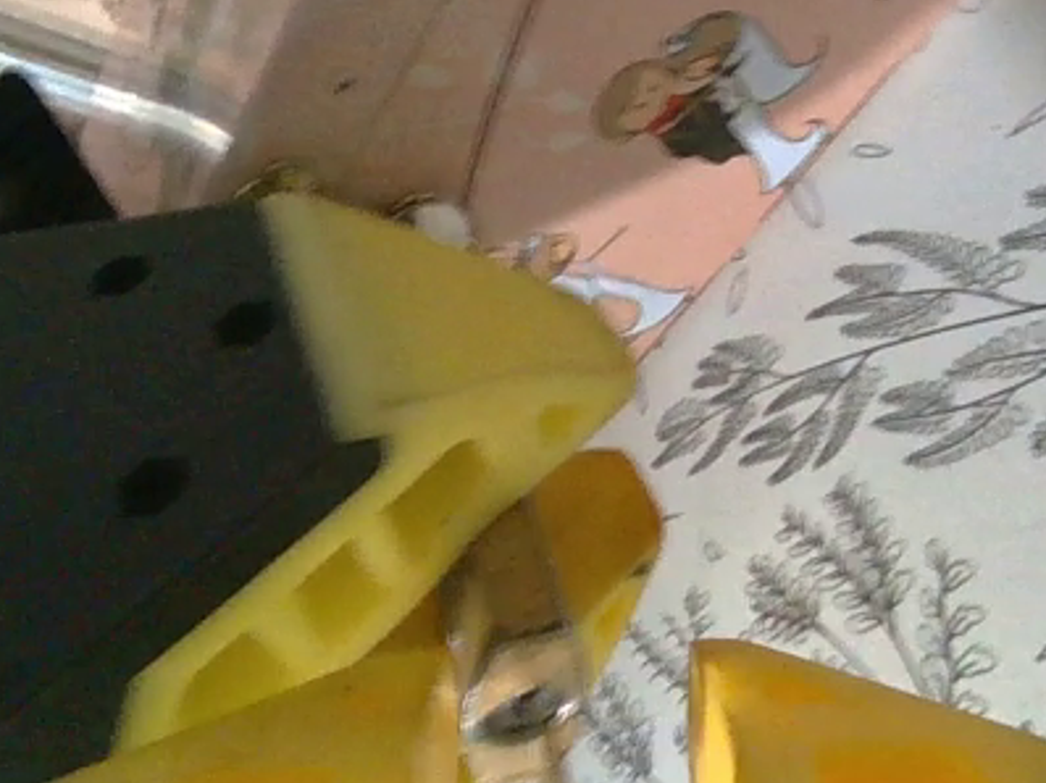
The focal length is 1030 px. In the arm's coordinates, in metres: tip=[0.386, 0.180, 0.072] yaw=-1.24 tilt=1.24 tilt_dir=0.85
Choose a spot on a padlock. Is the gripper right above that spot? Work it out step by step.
Padlock: pixel (513, 645)
Spot straight below the gripper: (572, 694)
Offset right in the picture ≈ -0.002 m
Offset up in the picture ≈ 0.005 m
Picture right, in the arm's axes = (cos(yaw), sin(yaw)) = (cos(-1.24), sin(-1.24)) = (0.325, -0.946)
Picture up, in the arm's axes = (-sin(yaw), cos(yaw)) = (0.946, 0.325)
Move = offset right × picture right + offset up × picture up = -0.002 × (0.325, -0.946) + 0.005 × (0.946, 0.325) = (0.004, 0.004) m
Goal = tip + move = (0.386, 0.180) + (0.004, 0.004) = (0.390, 0.184) m
Length of the move = √(0.004² + 0.004²) = 0.006 m
Lined up (within 0.02 m)? 0.006 < 0.02, so yes
